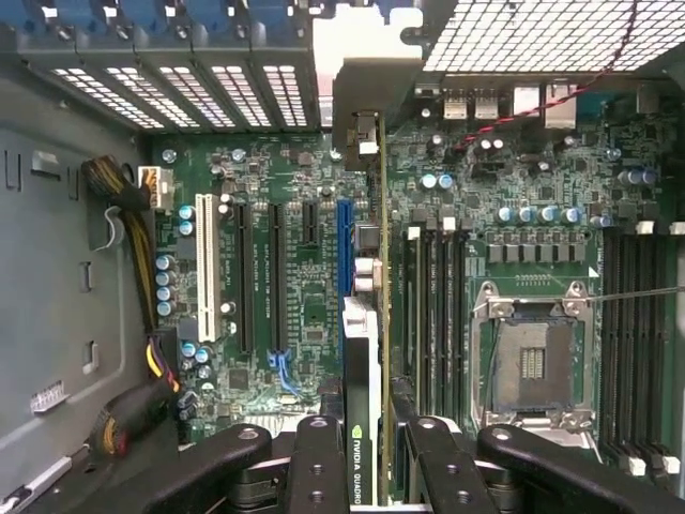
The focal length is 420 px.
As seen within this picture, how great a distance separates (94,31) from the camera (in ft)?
0.463

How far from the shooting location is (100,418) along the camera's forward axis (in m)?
0.194

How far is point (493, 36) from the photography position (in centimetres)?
17.9

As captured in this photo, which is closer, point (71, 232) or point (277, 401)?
point (71, 232)

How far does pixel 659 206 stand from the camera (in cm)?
25.4

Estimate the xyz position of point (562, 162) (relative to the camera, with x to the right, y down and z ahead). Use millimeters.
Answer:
(135, -61, 256)

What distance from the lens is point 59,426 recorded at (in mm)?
175

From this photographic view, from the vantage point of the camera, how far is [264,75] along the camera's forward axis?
168mm

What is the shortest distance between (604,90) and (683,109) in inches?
2.30

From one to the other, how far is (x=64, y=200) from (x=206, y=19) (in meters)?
0.103

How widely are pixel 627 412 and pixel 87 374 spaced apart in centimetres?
30.8

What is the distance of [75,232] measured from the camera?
0.621 feet

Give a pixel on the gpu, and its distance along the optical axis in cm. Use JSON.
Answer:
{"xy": [363, 365], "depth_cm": 13.3}

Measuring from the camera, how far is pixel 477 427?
10.22 inches

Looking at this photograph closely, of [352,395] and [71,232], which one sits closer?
[352,395]

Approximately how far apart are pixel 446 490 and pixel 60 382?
0.173m

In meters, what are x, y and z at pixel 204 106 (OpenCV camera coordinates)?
(-0.067, -0.076, 0.205)

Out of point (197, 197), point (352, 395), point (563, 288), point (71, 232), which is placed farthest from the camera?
point (563, 288)
